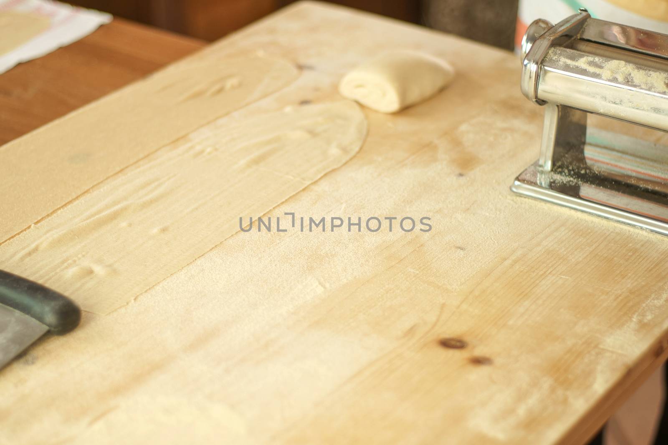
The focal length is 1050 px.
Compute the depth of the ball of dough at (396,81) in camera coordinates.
Around 101.3 cm
